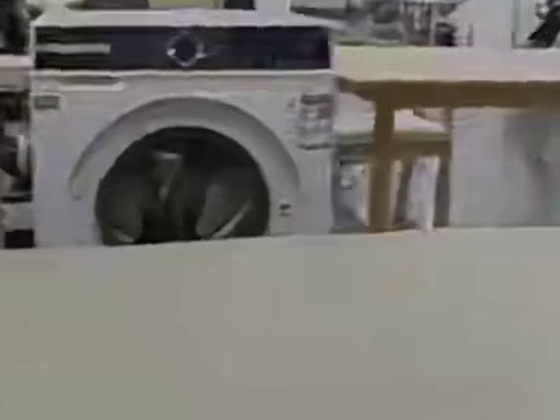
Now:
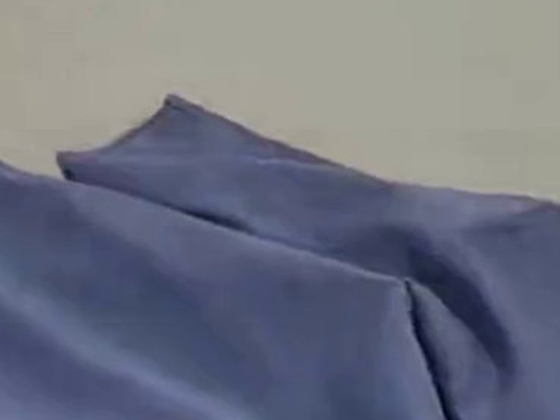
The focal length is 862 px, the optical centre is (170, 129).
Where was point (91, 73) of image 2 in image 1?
out of view
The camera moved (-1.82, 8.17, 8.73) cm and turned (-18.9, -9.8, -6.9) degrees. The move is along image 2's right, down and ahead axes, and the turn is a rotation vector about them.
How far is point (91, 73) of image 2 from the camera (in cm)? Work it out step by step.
Same point in image 1: out of view, so can't triangulate
Depth ≈ 52.0 cm
